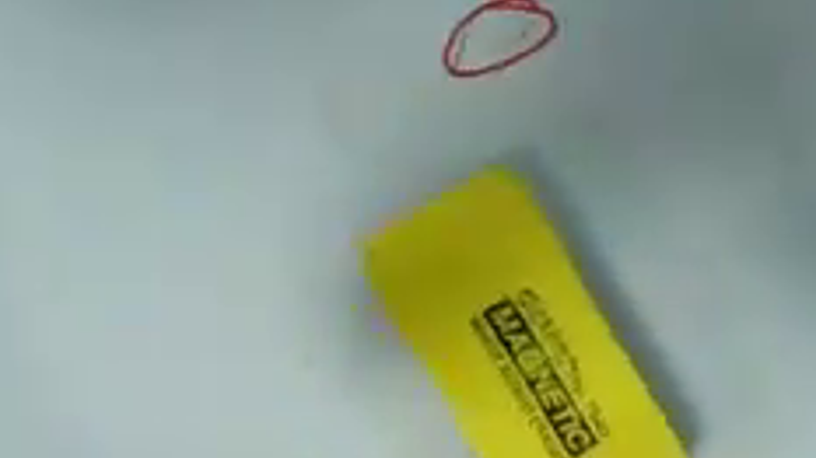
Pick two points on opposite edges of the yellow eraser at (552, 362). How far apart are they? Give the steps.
True size ≈ 4.5 cm
Opposite edges: (460, 418), (607, 329)
Apparent size = sqrt((607 - 460)^2 + (418 - 329)^2) = 172 px
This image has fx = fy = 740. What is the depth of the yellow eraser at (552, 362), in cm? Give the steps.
Depth = focal length * true size / apparent size = 740 * 4.5 / 172 = 19.4 cm
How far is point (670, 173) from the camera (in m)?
0.223
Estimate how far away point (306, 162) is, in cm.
21.4
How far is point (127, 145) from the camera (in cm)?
20.9
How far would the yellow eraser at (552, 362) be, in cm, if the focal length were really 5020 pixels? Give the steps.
Depth = focal length * true size / apparent size = 5020 * 4.5 / 172 = 131.3 cm
